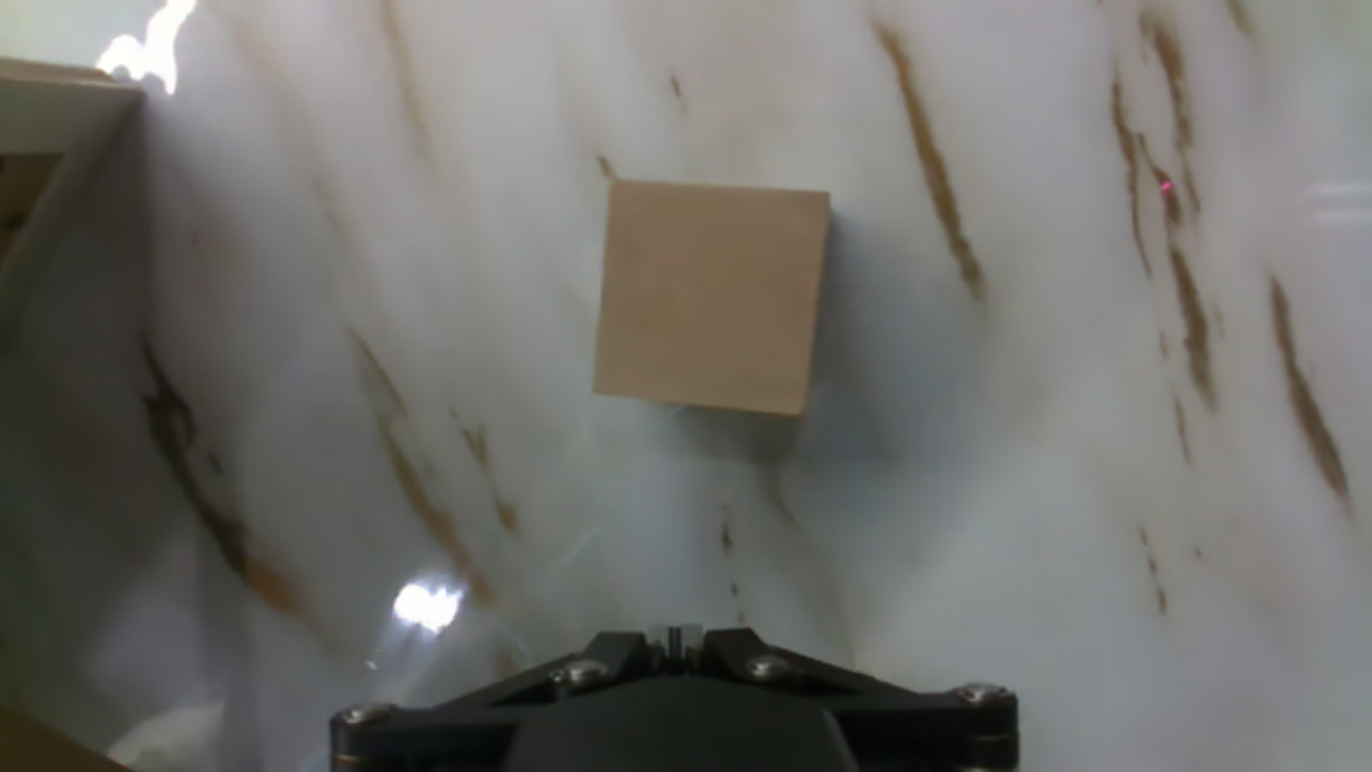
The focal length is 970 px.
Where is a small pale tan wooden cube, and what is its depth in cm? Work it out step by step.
Pixel: (712, 247)
Opposite edges: (702, 405), (721, 187)
Size in the image = √((721 - 702)² + (405 - 187)²) = 219 px
True size ≈ 5.5 cm
Depth = focal length × true size / size in the image = 970 × 5.5 / 219 = 24.4 cm
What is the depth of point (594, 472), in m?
0.327
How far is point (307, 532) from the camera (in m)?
0.345
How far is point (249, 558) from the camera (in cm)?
34.9
